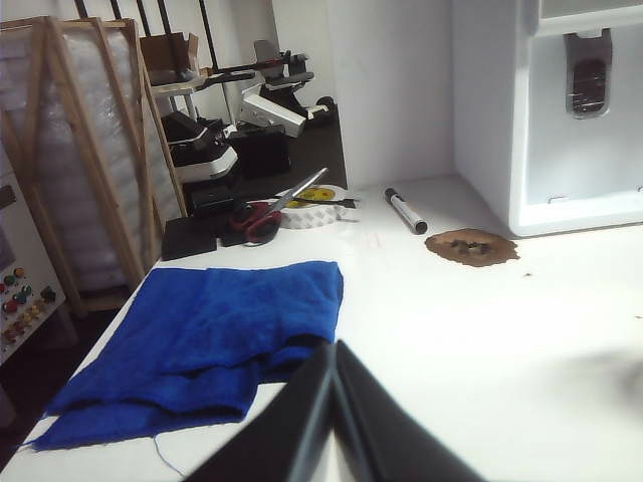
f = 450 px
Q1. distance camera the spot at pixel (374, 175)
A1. ~30.5 inches

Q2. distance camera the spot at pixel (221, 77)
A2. ~167.2 inches

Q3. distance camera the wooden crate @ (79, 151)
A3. ~76.8 inches

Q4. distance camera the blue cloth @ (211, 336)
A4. ~15.6 inches

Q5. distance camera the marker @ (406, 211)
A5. ~24.4 inches

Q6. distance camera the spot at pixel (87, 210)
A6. ~82.3 inches

